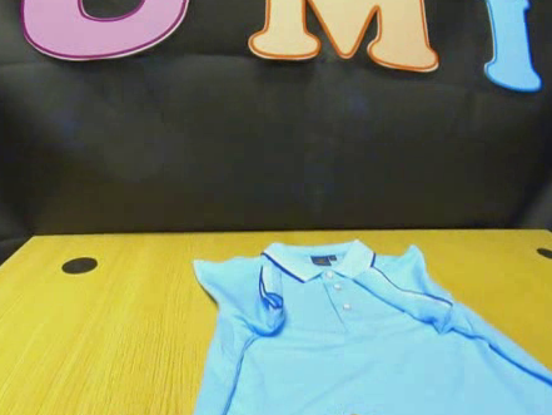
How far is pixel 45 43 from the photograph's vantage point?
1.580ft

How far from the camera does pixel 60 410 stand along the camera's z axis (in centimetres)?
24.4

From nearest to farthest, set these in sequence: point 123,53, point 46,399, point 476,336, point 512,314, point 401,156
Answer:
point 46,399 → point 476,336 → point 512,314 → point 123,53 → point 401,156

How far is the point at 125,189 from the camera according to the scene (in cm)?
59.8

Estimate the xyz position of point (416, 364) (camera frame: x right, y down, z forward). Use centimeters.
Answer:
(13.4, 16.0, 32.9)

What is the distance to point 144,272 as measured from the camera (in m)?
0.497

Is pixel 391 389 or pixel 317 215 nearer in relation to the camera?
pixel 391 389

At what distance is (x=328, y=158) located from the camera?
2.089 feet

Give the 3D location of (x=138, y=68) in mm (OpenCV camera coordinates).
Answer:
(-194, -237, 530)

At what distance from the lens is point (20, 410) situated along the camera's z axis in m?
0.233

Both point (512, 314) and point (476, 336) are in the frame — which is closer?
point (476, 336)

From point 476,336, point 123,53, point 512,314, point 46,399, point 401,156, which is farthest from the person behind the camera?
point 401,156

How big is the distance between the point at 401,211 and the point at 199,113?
0.390m

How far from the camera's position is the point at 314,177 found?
2.117ft

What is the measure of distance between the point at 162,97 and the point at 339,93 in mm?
268

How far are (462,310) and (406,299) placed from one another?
0.224 ft

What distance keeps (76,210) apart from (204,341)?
0.379m

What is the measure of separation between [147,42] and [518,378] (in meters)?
0.653

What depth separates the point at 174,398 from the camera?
0.277 m

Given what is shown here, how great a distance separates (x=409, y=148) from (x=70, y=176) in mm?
555

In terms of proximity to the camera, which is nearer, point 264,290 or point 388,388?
point 388,388

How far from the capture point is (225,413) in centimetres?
26.3

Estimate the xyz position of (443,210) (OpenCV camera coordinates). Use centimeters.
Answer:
(31.5, -0.3, 70.8)
